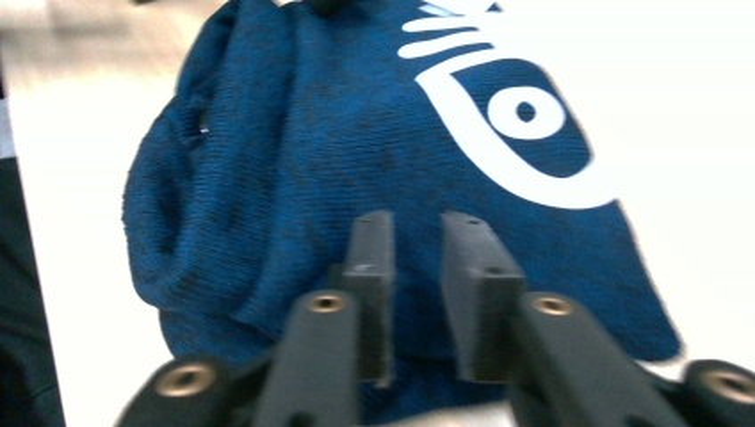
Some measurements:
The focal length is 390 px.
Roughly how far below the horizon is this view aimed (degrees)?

56°

